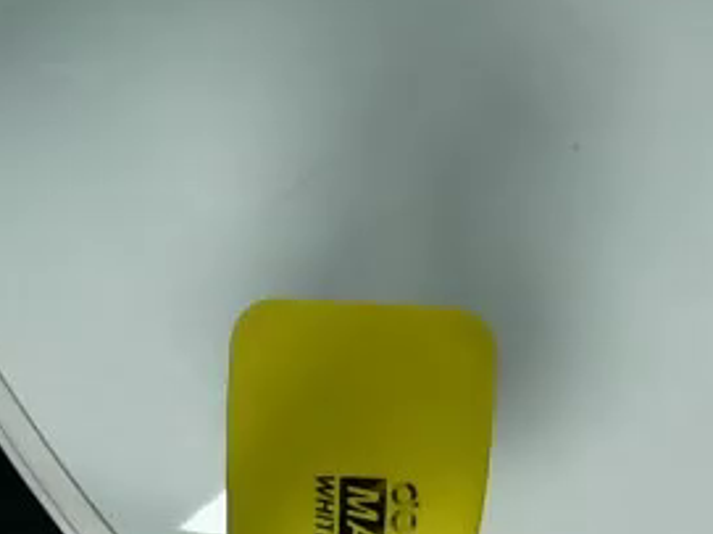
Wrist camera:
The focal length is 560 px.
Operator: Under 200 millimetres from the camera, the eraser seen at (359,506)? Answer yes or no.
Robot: yes
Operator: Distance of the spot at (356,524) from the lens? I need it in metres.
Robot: 0.092 metres
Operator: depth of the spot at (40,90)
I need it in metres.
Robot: 0.189 metres
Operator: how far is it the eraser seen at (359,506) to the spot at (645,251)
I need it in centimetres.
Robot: 15.5 centimetres
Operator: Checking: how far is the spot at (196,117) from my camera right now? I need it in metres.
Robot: 0.190 metres
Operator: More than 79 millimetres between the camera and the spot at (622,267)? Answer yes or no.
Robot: yes
